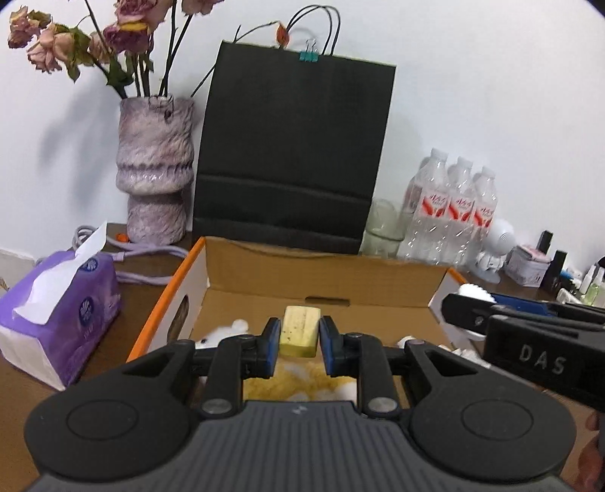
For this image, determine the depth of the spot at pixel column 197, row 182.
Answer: 376 mm
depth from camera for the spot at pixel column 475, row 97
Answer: 425 mm
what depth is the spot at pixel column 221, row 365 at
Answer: 78 mm
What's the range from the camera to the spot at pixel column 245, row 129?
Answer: 357 mm
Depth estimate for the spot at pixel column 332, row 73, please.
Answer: 333 mm
